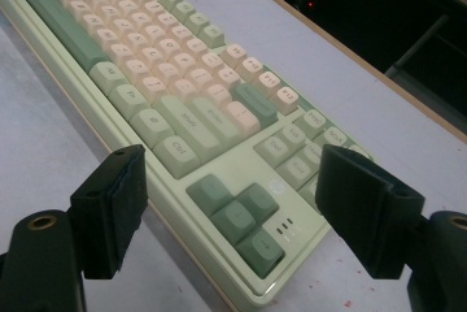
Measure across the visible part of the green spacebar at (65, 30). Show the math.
Real span ≈ 1.7 cm
Edge pixels: (58, 37), (76, 22)
Apparent span = √((76 − 58)² + (37 − 22)²) = 23 px
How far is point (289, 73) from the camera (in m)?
0.320
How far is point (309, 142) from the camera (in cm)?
19.8
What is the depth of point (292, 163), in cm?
17.5
